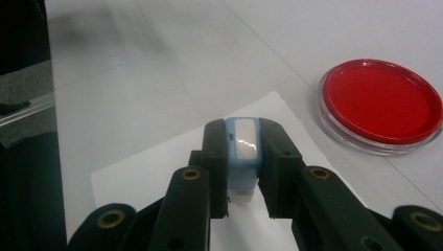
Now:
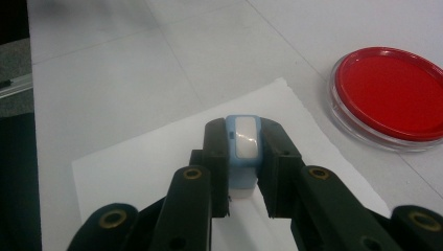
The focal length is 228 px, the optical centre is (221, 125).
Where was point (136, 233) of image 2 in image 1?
on the gripper
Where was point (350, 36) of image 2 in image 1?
[339, 49]
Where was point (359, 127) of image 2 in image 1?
[346, 133]
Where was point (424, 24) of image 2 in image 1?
[409, 34]
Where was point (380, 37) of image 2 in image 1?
[367, 48]
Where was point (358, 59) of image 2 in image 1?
[344, 71]
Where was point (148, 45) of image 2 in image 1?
[155, 67]
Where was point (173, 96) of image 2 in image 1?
[178, 113]
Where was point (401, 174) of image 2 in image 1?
[387, 175]
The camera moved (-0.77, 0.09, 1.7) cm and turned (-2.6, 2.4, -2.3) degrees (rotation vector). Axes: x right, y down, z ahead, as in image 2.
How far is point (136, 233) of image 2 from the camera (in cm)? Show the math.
Same point in image 1: it moves with the camera, so can't triangulate
Depth ≈ 5.6 cm
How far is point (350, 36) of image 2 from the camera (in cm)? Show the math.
Same point in image 1: (339, 49)
Lens distortion: small
Corrected for the turn = (339, 49) rotated by (2.6, -2.4, 2.3) degrees = (332, 44)
Parallax in x = 332 − 350 = -18 px
Pixels from centre = 332 − 221 = 111 px
Depth = (focal length × move right − pixels from centre × move ahead) ÷ parallax = (228 × (-0.77) − 111 × 1.7) ÷ (-18) = (-175.56 − 188.7) ÷ (-18) = -364.26 ÷ (-18) = 20.2 cm
